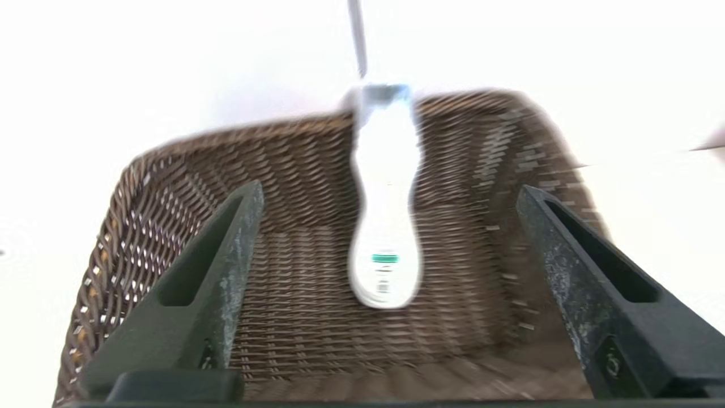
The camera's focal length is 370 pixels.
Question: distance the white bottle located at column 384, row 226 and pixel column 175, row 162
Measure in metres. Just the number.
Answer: 0.166

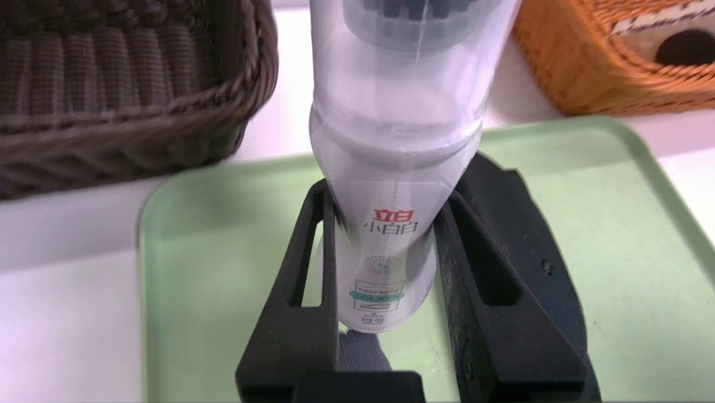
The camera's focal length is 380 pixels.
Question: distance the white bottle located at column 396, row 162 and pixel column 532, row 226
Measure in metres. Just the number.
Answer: 0.152

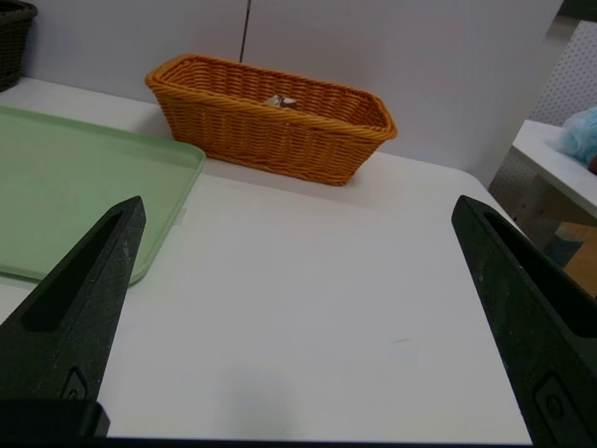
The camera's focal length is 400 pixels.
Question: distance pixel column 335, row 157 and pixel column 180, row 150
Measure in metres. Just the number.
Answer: 0.187

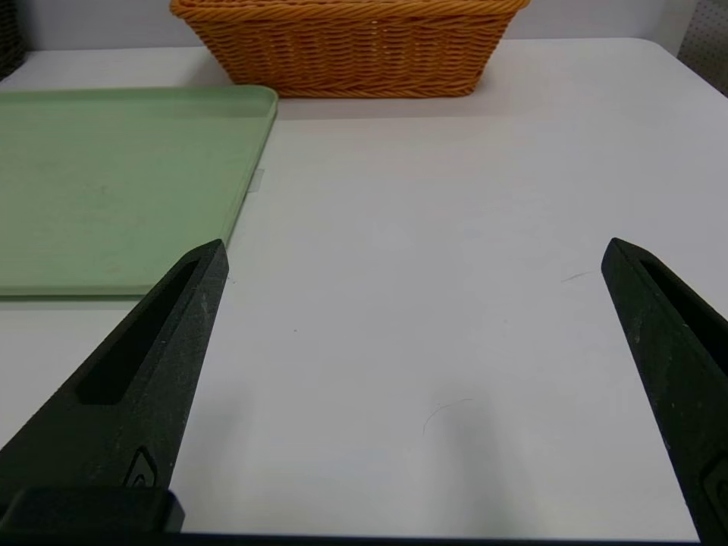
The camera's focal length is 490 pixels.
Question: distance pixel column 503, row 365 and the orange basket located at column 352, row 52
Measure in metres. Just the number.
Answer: 0.305

